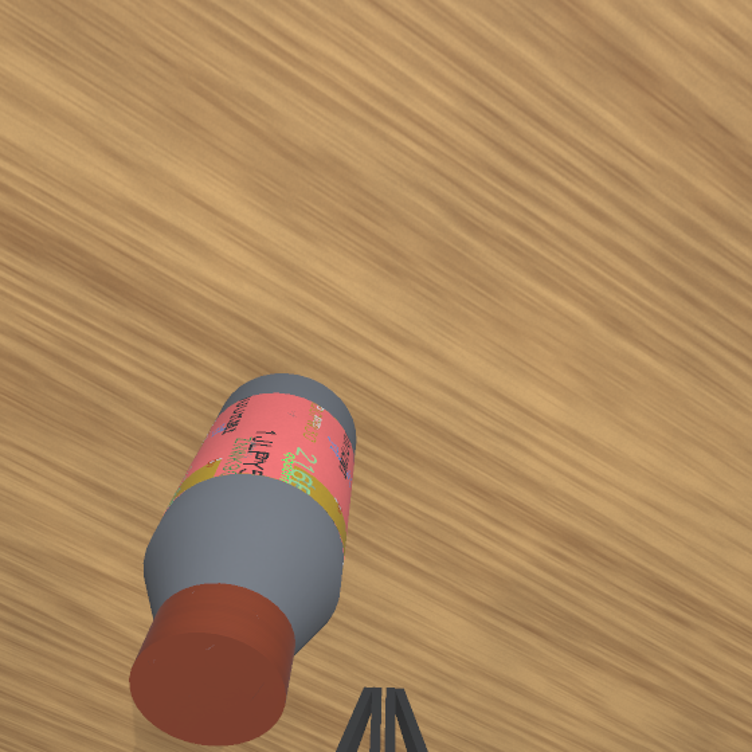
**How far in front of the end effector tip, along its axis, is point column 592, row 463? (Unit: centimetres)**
10.5 cm or so.

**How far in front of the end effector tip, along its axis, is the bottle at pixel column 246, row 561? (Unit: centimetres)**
2.2 cm or so.

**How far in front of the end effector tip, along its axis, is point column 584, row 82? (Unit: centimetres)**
10.4 cm or so.

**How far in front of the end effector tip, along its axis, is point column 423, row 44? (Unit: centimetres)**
10.4 cm or so.

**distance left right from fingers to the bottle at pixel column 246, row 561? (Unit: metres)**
Best guess: 0.029 m left.

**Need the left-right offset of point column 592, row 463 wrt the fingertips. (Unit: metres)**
0.068 m right or so.

